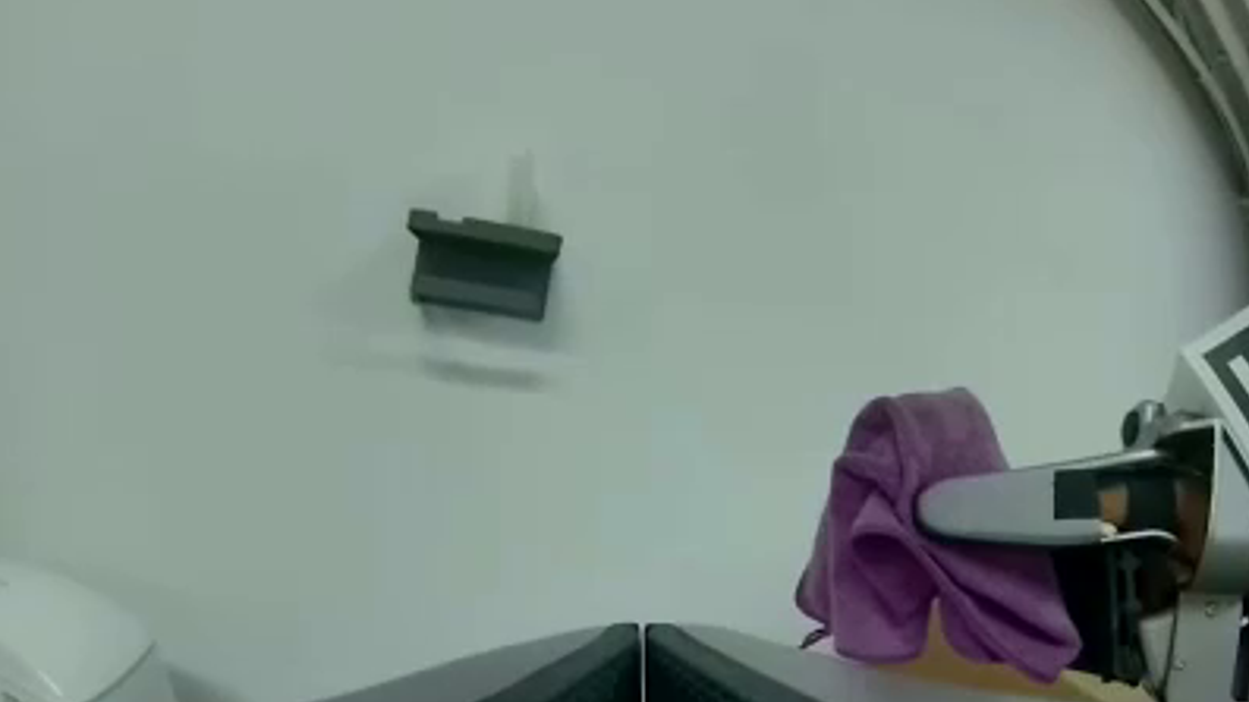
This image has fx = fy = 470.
Would the dark bracket make it through a 7 cm-wide passage? -> No.
Find which of the cloth and the dark bracket lies farther from the camera. -> dark bracket
